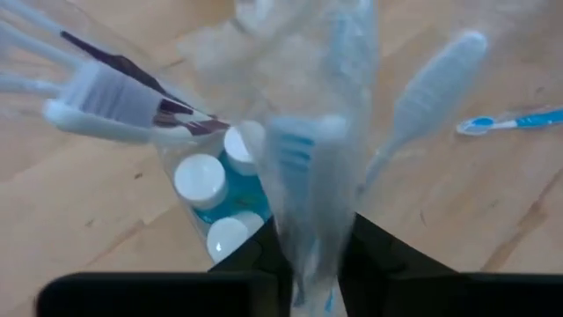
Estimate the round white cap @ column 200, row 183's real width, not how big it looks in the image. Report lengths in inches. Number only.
1.0
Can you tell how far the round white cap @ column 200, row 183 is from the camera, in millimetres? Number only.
126
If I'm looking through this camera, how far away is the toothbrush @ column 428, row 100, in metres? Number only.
0.273
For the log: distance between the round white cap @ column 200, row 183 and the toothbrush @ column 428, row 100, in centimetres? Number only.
23.9
